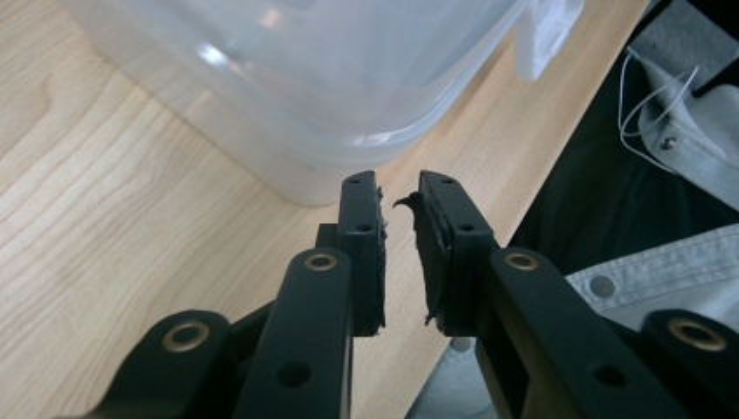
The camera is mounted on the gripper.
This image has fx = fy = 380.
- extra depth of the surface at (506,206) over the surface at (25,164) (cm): 6
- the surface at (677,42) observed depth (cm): 123
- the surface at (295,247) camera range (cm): 21
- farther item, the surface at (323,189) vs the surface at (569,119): surface at (569,119)
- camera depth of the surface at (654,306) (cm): 25
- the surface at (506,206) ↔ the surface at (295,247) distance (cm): 14
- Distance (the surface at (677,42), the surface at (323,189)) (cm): 156
